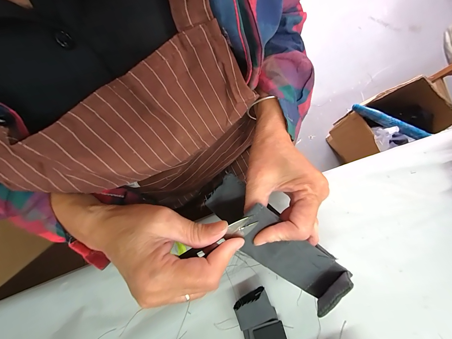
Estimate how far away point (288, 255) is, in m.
0.176
